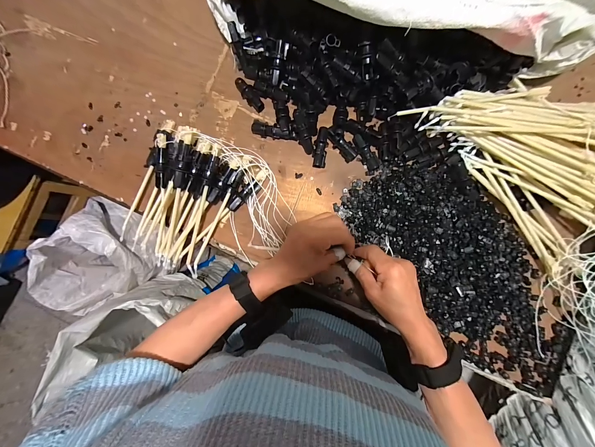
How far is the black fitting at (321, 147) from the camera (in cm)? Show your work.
Endpoints: (323, 126), (317, 168)
Actual span ≈ 7.2 cm
Apparent span = √((323 − 317)² + (168 − 126)²) = 42 px
Focal length ≈ 250 px
Depth = focal length × actual span ÷ apparent span = 250 × 7.2 ÷ 42 = 42.9 cm
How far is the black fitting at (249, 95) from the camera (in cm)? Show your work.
Endpoints: (235, 78), (262, 110)
Actual span ≈ 7.5 cm
Apparent span = √((262 − 235)² + (110 − 78)²) = 42 px
Depth = focal length × actual span ÷ apparent span = 250 × 7.5 ÷ 42 = 44.6 cm
